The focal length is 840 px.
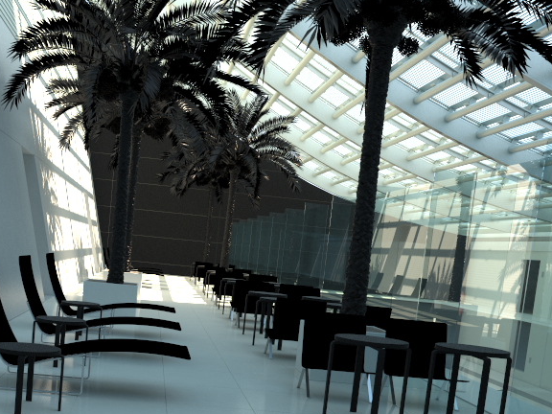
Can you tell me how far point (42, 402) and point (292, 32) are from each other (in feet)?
55.5

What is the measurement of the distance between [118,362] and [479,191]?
4709 mm

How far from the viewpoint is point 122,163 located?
16.0m

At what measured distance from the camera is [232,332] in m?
15.0

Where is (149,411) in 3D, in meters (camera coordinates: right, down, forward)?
(-1.09, 1.76, 7.05)

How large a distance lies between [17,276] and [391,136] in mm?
16937

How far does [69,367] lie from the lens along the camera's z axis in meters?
8.99

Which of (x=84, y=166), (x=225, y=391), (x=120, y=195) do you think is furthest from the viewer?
(x=84, y=166)

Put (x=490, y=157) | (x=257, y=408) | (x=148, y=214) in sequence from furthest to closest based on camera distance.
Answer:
1. (x=148, y=214)
2. (x=490, y=157)
3. (x=257, y=408)

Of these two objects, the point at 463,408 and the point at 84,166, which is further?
the point at 84,166

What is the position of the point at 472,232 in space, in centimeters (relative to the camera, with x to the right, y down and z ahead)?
(231, 32, 1021)

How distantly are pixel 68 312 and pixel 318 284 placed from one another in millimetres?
7286

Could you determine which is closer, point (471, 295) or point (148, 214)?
point (471, 295)

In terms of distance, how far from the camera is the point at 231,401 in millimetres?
7997

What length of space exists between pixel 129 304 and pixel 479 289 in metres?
5.84

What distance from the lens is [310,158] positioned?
3733cm

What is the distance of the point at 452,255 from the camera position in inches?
405

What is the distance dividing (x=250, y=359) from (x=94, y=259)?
976 inches

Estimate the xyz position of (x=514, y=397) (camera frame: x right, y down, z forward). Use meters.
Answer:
(2.09, 1.67, 7.37)

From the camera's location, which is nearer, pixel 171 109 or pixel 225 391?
pixel 225 391

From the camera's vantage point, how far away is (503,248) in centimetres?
927

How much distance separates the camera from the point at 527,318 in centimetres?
741

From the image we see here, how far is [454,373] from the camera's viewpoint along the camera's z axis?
828cm
